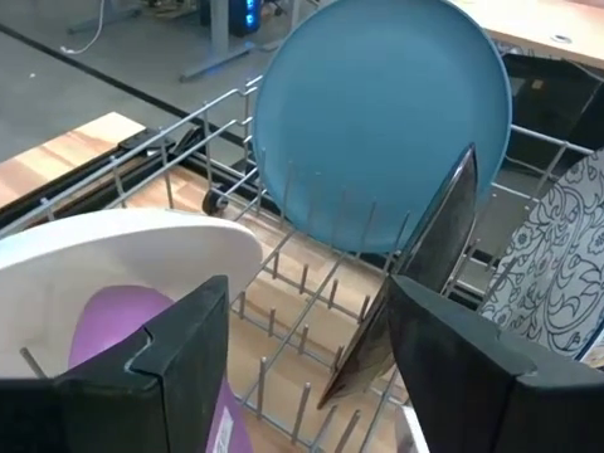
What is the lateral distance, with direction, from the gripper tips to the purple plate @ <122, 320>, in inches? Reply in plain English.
In the left-right direction, the purple plate @ <122, 320> is displaced from the claw by 3.1 in left.
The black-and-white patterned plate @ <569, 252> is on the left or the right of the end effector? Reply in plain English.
Relative to the gripper, the black-and-white patterned plate @ <569, 252> is on the right.
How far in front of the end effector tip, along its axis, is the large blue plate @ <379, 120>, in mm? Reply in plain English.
Along the tool axis, the large blue plate @ <379, 120> sits beyond the tool tip by 339 mm.
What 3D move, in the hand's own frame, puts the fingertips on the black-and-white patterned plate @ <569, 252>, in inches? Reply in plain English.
Measured from the fingertips in the gripper's own frame, the black-and-white patterned plate @ <569, 252> lies 7.9 in right, 2.8 in down and 7.1 in forward.
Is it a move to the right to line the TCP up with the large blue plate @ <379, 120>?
yep
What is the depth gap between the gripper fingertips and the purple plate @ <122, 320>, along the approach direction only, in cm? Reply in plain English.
In the gripper's forward direction, the gap from the tips to the purple plate @ <122, 320> measures 5.4 cm.
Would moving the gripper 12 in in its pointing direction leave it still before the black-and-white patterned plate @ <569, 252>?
nope
